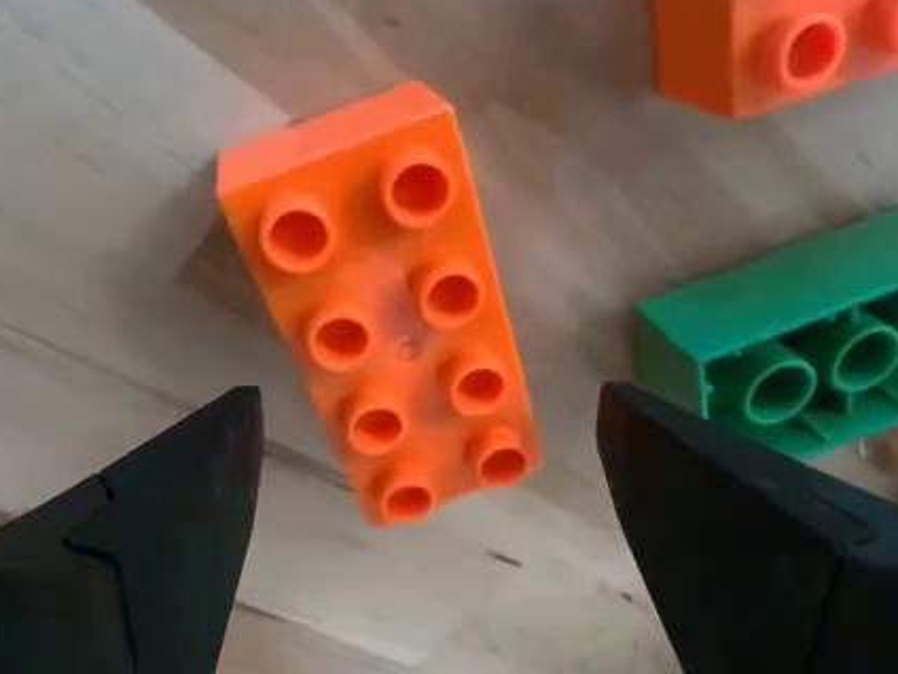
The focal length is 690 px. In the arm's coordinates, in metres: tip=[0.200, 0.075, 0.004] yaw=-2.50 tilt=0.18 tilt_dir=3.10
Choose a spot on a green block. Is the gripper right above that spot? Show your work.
Green block: at (848, 325)
Going straight down, the gripper lands at: (439, 412)
Gap right in the picture ≈ 0.069 m
Gap up in the picture ≈ 0.010 m
Picture right, in the arm's axes = (cos(yaw), sin(yaw)) = (cos(-2.50), sin(-2.50)) = (-0.801, -0.598)
Picture up, in the arm's axes = (-sin(yaw), cos(yaw)) = (0.598, -0.801)
Move = gap right * picture right + gap up * picture up = 0.069 * (-0.801, -0.598) + 0.010 * (0.598, -0.801) = (-0.049, -0.049) m
Goal = tip + move = (0.200, 0.075) + (-0.049, -0.049) = (0.151, 0.026) m
Length of the move = sqrt((-0.049)^2 + (-0.049)^2) = 0.069 m
Lined up (within 0.02 m)? 0.069 >= 0.02, so no
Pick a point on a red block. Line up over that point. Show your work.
Red block: at (382, 304)
Going straight down, the gripper lands at: (439, 412)
Gap right in the picture ≈ -0.010 m
Gap up in the picture ≈ 0.022 m
Picture right, in the arm's axes = (cos(yaw), sin(yaw)) = (cos(-2.50), sin(-2.50)) = (-0.801, -0.598)
Picture up, in the arm's axes = (-sin(yaw), cos(yaw)) = (0.598, -0.801)
Move = gap right * picture right + gap up * picture up = -0.010 * (-0.801, -0.598) + 0.022 * (0.598, -0.801) = (0.021, -0.012) m
Goal = tip + move = (0.200, 0.075) + (0.021, -0.012) = (0.221, 0.063) m
Length of the move = sqrt(0.021^2 + (-0.012)^2) = 0.024 m
Lined up already (within 0.02 m)? 0.024 >= 0.02, so no
